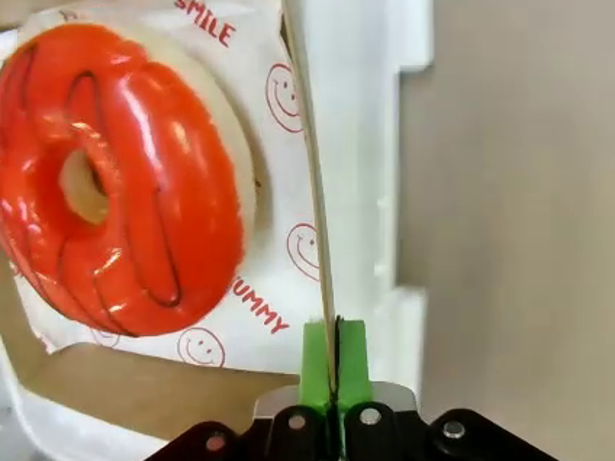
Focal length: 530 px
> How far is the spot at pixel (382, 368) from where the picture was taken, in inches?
10.1
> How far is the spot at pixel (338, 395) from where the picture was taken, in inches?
4.4
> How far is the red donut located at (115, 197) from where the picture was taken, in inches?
4.7
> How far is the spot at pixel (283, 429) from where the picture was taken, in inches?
3.9
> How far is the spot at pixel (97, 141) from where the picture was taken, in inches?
4.6
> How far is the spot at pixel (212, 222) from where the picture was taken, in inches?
4.8
